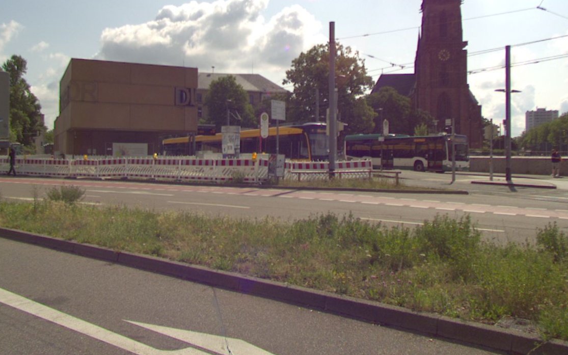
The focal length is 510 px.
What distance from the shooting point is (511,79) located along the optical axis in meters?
28.2

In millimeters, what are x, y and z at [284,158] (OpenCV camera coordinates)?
(-36, -749, 20823)

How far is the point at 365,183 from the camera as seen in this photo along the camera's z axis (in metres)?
23.0

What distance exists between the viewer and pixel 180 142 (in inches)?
2158

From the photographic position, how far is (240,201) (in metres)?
14.8

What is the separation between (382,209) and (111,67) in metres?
26.7

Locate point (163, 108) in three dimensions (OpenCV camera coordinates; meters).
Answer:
(-8.79, -4.89, 36.17)

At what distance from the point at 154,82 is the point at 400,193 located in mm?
22996

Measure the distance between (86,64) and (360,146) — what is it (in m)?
24.8

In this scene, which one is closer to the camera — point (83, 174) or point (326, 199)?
point (326, 199)

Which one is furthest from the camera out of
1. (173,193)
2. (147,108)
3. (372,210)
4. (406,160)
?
(406,160)

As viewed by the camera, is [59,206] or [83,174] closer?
[59,206]

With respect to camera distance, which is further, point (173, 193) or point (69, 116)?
point (69, 116)

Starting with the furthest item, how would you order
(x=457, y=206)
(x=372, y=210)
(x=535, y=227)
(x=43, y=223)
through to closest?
(x=457, y=206) > (x=372, y=210) > (x=535, y=227) > (x=43, y=223)

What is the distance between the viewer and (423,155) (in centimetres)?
4002

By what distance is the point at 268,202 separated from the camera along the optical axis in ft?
48.8

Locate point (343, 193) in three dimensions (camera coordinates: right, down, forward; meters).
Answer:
(2.03, 0.52, 18.16)

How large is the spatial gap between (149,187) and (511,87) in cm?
1993

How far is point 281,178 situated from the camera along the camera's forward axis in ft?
70.6

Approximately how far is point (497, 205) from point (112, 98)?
27085mm

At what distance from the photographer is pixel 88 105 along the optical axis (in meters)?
33.7

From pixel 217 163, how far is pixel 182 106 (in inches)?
653

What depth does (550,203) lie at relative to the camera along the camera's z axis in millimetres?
16147
